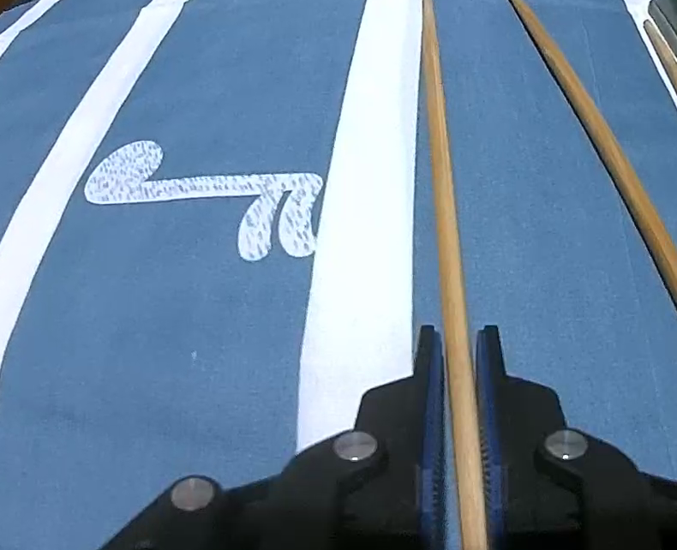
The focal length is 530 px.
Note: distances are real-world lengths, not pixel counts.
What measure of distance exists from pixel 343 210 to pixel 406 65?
0.078 meters

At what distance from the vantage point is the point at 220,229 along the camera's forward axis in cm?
16.5

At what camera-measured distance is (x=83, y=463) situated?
0.420 ft

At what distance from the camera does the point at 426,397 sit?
99mm

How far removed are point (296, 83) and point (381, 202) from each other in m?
0.074

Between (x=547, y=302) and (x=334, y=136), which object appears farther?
(x=334, y=136)

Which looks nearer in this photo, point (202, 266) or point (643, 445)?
point (643, 445)

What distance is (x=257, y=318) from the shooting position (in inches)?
5.72

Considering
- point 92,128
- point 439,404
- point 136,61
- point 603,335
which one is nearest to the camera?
point 439,404

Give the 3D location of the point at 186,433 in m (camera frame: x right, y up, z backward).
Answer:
(-0.041, -0.041, -0.130)

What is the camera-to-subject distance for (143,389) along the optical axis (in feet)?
0.454

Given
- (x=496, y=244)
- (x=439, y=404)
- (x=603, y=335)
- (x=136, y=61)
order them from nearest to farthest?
1. (x=439, y=404)
2. (x=603, y=335)
3. (x=496, y=244)
4. (x=136, y=61)

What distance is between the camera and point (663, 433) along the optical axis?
108 millimetres

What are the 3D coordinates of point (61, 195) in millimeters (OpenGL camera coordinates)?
(-112, 27, -187)

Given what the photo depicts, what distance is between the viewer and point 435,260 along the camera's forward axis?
14.7cm

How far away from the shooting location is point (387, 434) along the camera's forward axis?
0.295 ft

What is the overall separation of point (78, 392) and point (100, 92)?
0.149 meters

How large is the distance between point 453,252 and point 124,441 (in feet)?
0.351

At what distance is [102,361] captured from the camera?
14.5cm

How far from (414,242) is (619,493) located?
3.85 inches

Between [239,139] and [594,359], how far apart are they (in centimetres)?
14.1

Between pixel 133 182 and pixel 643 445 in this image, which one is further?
pixel 133 182

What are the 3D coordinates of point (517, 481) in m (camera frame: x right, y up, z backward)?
(0.026, -0.033, -0.075)
